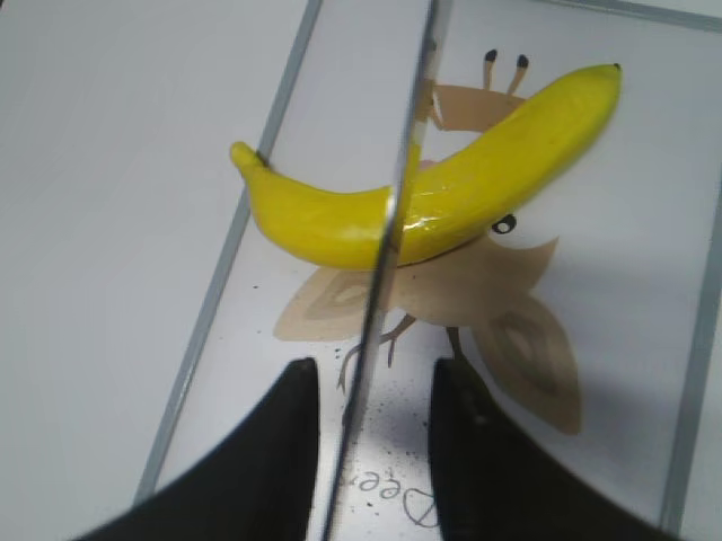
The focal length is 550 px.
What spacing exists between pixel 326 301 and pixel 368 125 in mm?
91

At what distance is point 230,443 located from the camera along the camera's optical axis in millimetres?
84

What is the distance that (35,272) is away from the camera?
291 millimetres

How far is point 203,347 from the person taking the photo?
26.4cm

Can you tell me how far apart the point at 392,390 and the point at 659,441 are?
0.111 metres

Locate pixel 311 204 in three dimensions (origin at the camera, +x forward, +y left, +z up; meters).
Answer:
(0.235, 0.022, 0.021)

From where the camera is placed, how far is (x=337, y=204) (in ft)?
0.764

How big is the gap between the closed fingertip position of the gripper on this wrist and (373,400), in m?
0.130

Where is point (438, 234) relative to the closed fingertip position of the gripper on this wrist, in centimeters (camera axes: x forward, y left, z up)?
(10.7, -2.8, 4.0)

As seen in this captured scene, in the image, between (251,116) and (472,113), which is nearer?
(472,113)

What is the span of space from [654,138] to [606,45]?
0.169 ft

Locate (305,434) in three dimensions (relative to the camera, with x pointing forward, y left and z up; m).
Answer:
(0.099, 0.011, -0.032)

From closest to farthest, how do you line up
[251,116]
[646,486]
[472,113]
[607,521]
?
[607,521], [646,486], [472,113], [251,116]

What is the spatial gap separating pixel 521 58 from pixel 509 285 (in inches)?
4.46

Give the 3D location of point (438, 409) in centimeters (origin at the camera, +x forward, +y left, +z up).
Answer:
(10.6, -1.4, -3.0)

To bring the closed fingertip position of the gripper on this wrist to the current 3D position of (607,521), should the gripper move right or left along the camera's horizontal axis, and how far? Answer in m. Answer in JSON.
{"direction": "right", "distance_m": 0.026}

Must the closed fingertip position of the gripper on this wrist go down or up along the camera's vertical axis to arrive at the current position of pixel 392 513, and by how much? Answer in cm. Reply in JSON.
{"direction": "down", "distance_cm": 7.7}

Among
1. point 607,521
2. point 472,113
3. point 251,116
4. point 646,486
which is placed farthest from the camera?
point 251,116

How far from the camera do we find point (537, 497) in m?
0.070

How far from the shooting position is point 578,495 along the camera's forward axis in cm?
7.0

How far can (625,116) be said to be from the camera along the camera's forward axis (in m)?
0.259

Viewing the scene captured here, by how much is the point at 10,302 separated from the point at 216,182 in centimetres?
12.4

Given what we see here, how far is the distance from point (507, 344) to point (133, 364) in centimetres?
17.9

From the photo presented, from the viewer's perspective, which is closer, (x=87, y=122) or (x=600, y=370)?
(x=600, y=370)

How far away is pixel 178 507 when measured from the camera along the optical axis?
0.067 m

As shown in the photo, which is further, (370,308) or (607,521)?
(370,308)

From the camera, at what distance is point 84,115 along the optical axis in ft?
1.004
